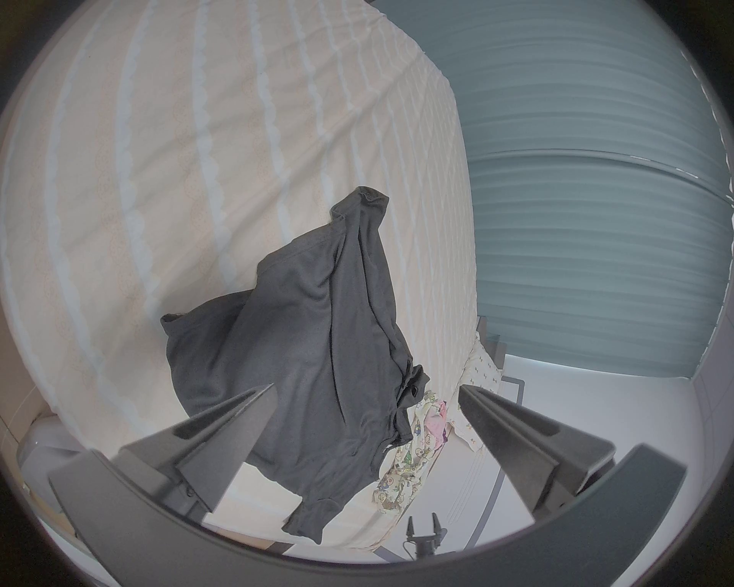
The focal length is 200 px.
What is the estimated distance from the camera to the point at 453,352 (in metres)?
0.880

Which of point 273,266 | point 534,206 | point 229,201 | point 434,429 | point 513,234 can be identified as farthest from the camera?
point 513,234

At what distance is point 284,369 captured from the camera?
21.9 cm

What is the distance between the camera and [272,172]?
0.183 m

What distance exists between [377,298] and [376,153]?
26.1 cm

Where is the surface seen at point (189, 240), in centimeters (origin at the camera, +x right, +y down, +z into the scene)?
(-15.5, -4.6, 13.5)

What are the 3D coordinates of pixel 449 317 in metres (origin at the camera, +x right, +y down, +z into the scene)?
(0.327, 0.097, 0.747)

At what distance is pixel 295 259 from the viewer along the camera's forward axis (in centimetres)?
21.4

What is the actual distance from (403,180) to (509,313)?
5.254ft

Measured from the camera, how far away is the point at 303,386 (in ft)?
0.795

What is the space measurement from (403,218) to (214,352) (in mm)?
392

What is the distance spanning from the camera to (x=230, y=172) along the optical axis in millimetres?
151

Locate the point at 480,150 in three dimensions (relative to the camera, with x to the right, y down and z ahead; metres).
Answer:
(0.743, -0.932, 1.008)

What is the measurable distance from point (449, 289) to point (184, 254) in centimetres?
73.6

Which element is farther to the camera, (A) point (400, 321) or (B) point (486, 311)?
(B) point (486, 311)

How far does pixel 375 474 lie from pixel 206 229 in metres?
0.654

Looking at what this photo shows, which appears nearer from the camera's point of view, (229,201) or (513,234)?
(229,201)

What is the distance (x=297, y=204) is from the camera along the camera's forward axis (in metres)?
0.215

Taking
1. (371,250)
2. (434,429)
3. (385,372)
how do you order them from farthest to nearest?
(434,429) → (385,372) → (371,250)

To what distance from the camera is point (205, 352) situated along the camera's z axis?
147mm

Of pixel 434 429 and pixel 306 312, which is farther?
pixel 434 429

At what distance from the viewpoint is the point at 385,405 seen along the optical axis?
0.412 m

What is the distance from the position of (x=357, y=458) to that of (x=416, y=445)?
305mm
